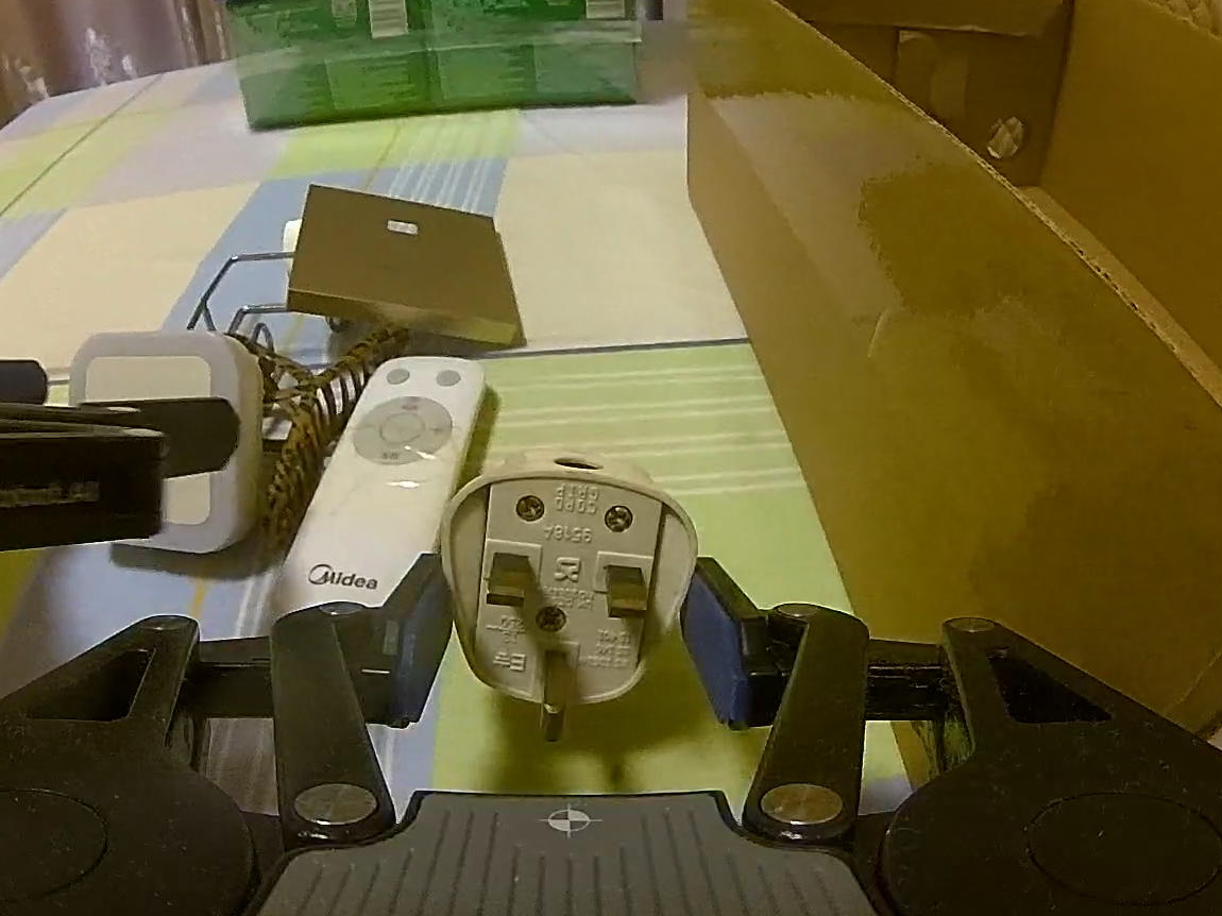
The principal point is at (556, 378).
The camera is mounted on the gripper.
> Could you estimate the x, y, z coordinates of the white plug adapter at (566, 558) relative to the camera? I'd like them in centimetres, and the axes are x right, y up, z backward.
(0.0, -3.0, -13.5)
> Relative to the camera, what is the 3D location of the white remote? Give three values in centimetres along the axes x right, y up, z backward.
(-5.1, -2.5, -23.4)
